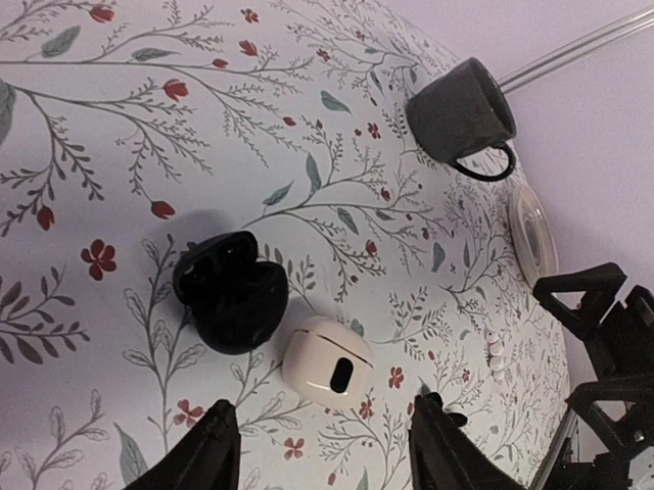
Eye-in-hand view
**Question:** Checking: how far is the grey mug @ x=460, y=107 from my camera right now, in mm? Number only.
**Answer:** 287

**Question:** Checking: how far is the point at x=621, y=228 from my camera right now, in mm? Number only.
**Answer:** 514

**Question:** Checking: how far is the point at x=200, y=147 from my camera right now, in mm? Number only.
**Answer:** 178

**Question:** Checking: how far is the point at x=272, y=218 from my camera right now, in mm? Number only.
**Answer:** 196

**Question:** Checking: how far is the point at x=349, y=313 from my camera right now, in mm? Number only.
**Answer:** 216

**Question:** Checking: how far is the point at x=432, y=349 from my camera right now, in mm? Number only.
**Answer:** 264

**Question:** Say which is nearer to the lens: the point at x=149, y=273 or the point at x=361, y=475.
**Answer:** point at x=149, y=273

